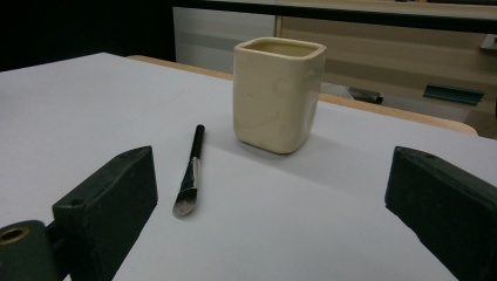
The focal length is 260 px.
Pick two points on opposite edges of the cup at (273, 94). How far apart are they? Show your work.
Actual span ≈ 12.8 cm
Endpoints: (266, 149), (282, 38)
Apparent span = √((282 − 266)² + (149 − 38)²) = 112 px
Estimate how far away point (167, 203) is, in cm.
21.4
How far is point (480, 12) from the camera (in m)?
0.903
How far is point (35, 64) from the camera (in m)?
1.039
